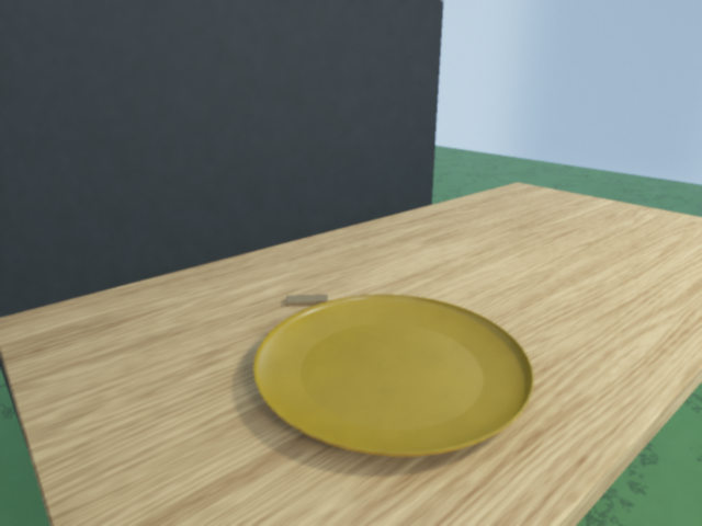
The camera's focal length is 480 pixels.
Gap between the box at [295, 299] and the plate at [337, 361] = 26 mm
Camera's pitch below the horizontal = 22°
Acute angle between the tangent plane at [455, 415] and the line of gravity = 86°
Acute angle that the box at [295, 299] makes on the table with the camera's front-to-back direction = 87°
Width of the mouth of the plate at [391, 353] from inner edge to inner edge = 268 mm
